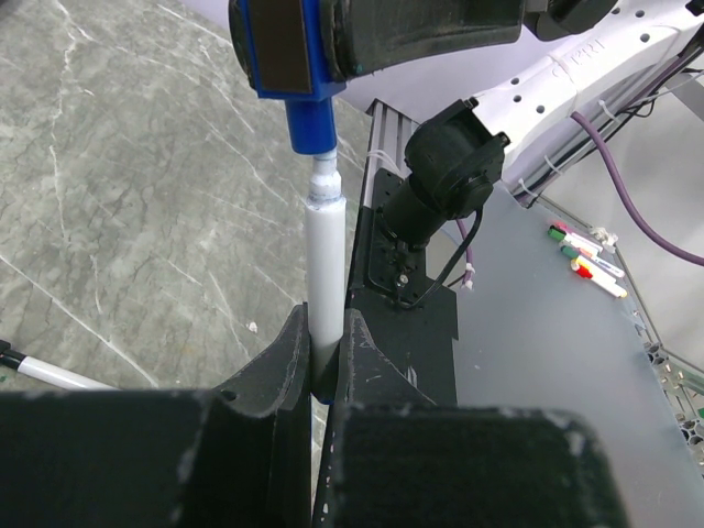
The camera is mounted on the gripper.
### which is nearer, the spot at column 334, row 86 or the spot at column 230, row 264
the spot at column 334, row 86

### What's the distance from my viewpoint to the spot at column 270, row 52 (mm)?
69 mm

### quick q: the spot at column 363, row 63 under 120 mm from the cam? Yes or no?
yes

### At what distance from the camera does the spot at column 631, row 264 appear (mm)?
950 mm

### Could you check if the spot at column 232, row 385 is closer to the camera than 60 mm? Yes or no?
no

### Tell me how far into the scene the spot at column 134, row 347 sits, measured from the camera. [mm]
272 mm

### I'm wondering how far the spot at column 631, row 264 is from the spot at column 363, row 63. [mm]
1080 mm

